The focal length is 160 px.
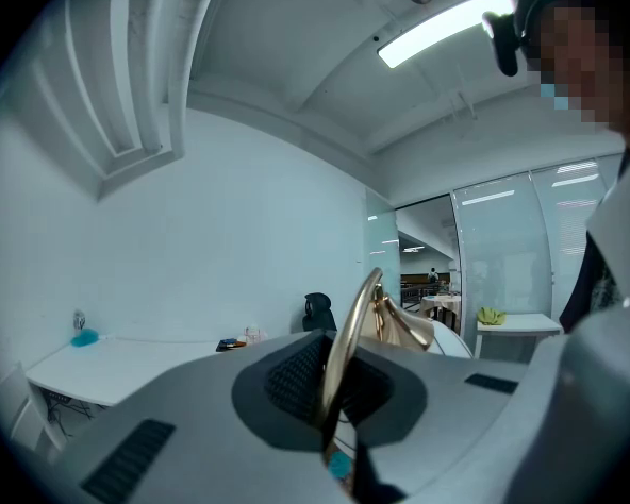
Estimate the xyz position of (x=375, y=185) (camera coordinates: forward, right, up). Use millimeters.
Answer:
(2319, 942, 1050)

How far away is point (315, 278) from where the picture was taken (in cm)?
140.8

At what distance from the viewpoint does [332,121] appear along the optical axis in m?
1.95

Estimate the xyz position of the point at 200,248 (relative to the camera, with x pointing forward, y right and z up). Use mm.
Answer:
(917, -737, 22)

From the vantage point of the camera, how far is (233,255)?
3.404 ft

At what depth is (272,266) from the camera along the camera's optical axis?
3.925 ft

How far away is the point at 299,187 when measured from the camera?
1.40 m

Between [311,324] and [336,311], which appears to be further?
[336,311]

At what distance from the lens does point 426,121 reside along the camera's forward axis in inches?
62.35

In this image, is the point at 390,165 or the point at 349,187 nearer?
the point at 349,187

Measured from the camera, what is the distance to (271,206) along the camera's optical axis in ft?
4.05

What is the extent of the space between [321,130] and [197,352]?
254.4cm

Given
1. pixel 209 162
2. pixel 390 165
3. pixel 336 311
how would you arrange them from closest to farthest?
pixel 209 162
pixel 336 311
pixel 390 165

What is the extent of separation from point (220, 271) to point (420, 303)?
11.405 ft

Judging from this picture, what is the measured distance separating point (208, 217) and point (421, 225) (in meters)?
3.98

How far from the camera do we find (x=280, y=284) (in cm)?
121.5

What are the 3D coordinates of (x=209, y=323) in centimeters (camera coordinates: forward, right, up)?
(89.3, -68.8, -46.7)

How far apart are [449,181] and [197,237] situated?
9.088 feet

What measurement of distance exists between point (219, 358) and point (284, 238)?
1236mm

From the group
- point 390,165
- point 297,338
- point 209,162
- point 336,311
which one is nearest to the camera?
point 297,338

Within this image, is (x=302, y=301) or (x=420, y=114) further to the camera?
(x=420, y=114)

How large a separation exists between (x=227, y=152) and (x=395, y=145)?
2.59m

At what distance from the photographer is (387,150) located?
235.0 centimetres
